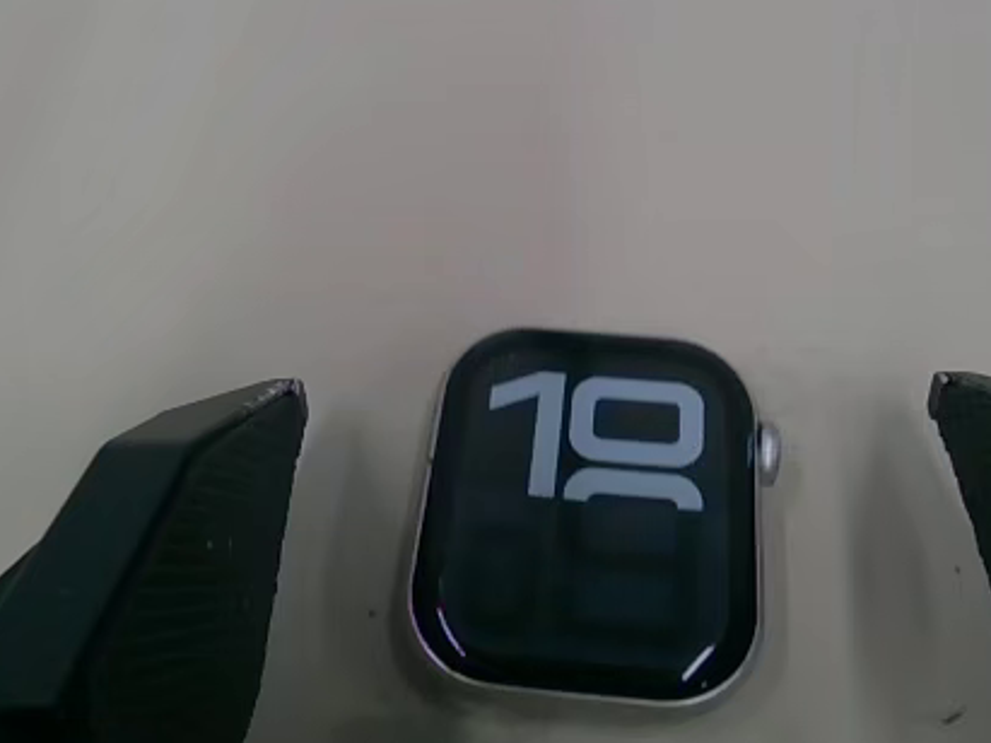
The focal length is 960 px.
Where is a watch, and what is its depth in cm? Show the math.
Position in the image: (584, 565)
Edges: (574, 695), (615, 336)
Apparent size = sqrt((615 - 574)^2 + (695 - 336)^2) = 361 px
Real size: about 3.9 cm
Depth = focal length * real size / apparent size = 960 * 3.9 / 361 = 10.4 cm
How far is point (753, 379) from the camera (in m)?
0.12
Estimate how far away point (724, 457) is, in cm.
10.4
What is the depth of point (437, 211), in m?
0.14
